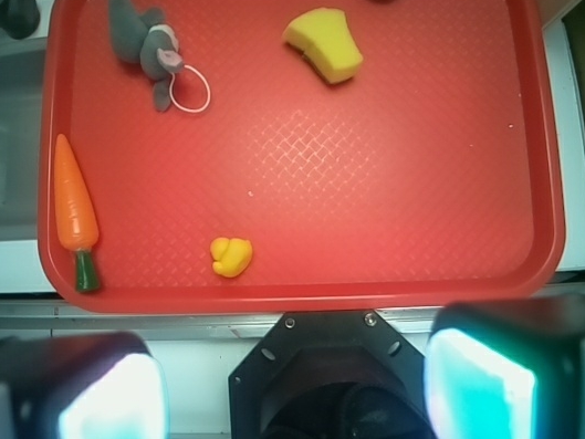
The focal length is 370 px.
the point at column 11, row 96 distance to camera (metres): 0.311
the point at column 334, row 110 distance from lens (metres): 0.295
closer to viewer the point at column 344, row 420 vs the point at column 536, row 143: point at column 344, row 420
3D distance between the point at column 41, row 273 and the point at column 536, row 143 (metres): 0.420
